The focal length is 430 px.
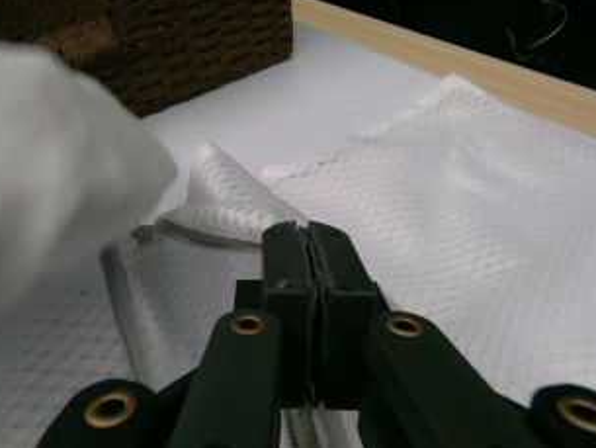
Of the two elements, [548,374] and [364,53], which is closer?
[548,374]

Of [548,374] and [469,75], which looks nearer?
[548,374]

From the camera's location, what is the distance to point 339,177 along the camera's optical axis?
0.26m

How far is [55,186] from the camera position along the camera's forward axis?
114 mm

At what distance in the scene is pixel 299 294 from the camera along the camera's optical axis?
0.248 feet

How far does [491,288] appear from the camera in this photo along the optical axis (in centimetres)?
20.1

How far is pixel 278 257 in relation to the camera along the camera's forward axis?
0.09 metres

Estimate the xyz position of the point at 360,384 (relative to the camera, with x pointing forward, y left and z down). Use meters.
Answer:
(0.077, -0.011, 0.029)

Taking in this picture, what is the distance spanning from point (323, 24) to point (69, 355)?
0.42 meters

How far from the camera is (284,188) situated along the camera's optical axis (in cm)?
26.0

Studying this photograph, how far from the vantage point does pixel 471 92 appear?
319 millimetres

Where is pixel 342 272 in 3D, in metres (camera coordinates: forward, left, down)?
(0.082, -0.008, 0.009)

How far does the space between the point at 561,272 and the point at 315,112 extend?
0.616ft

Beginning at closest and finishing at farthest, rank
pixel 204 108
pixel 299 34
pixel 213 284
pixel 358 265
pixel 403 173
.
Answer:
pixel 358 265 → pixel 213 284 → pixel 403 173 → pixel 204 108 → pixel 299 34

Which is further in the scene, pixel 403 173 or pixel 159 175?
pixel 403 173

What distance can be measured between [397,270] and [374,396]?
0.465ft

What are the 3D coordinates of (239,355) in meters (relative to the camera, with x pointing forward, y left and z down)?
(0.062, 0.009, 0.019)

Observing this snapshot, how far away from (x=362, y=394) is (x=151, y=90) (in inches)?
11.82

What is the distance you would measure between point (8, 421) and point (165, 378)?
2.30 inches

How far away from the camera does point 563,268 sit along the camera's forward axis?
20.7 cm

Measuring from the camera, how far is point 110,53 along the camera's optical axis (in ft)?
0.93

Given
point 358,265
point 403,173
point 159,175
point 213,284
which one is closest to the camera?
point 358,265

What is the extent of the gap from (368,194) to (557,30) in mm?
1353
